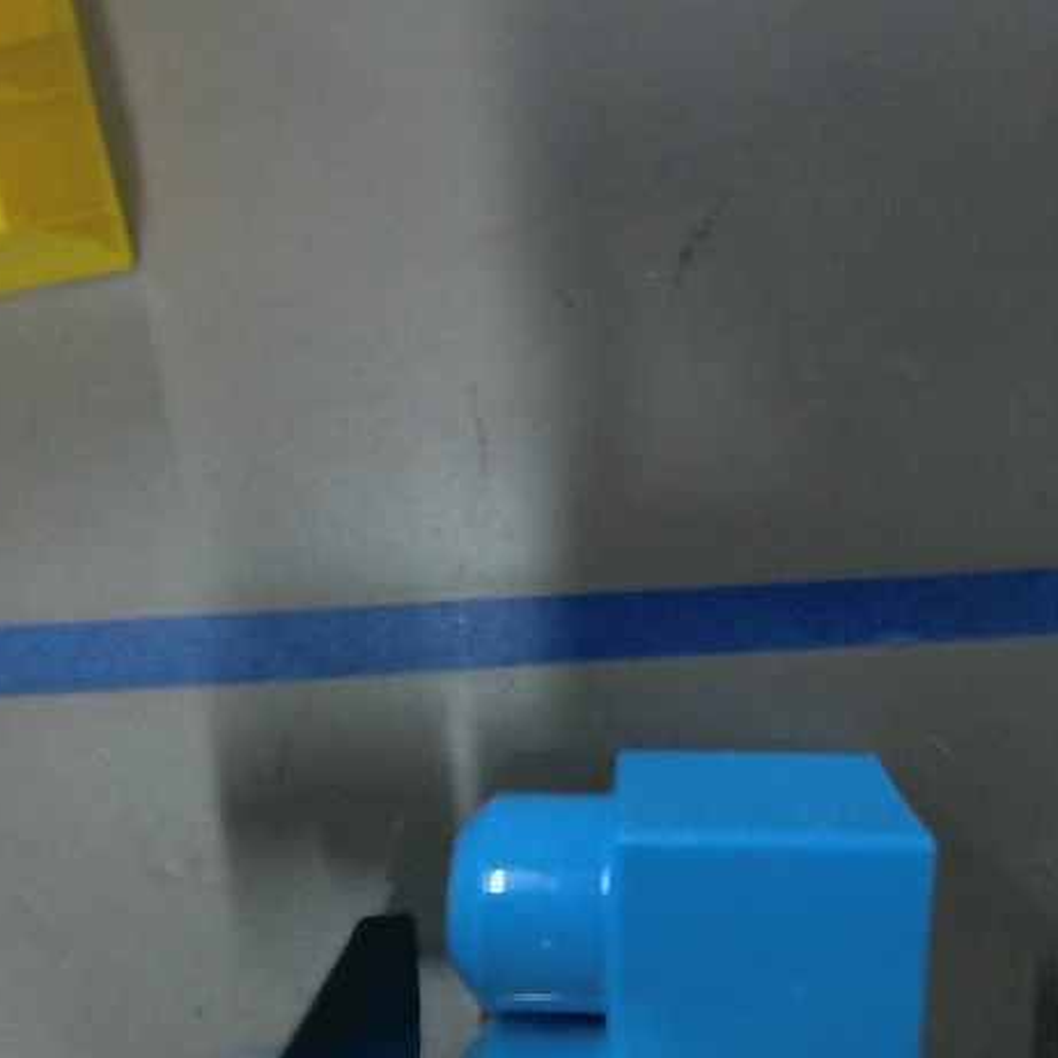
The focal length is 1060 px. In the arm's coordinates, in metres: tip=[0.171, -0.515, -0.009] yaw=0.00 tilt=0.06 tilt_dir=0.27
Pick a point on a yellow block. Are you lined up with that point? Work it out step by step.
Yellow block: at (21, 184)
Spot straight below the gripper: (749, 932)
Error right in the image: about -0.083 m
Error up in the image: about 0.103 m
Image right, in the arm's axes = (cos(yaw), sin(yaw)) = (cos(0.00), sin(0.00)) = (1.000, 0.000)
Image up, in the arm's axes = (-sin(yaw), cos(yaw)) = (0.000, 1.000)
Move = error right * image right + error up * image up = -0.083 * (1.000, 0.000) + 0.103 * (0.000, 1.000) = (-0.083, 0.103) m
Goal = tip + move = (0.171, -0.515) + (-0.083, 0.103) = (0.088, -0.412) m
Length of the move = sqrt((-0.083)^2 + 0.103^2) = 0.132 m
Lined up (within 0.02 m)? 0.132 >= 0.02, so no
